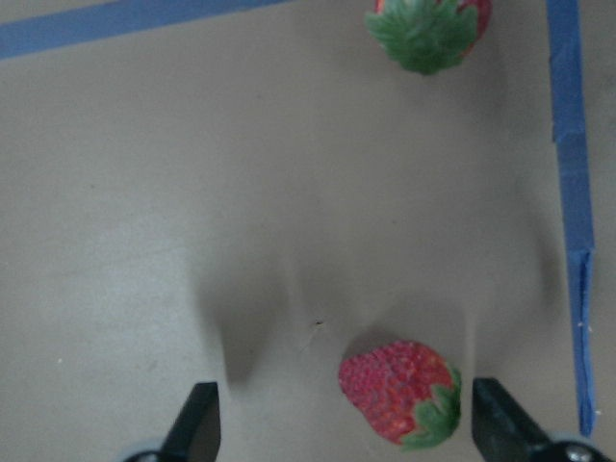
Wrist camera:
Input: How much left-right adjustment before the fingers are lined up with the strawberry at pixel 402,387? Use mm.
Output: Should be 16 millimetres to the right.
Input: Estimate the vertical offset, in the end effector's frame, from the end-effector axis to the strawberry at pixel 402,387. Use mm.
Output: 14 millimetres up relative to the gripper axis.
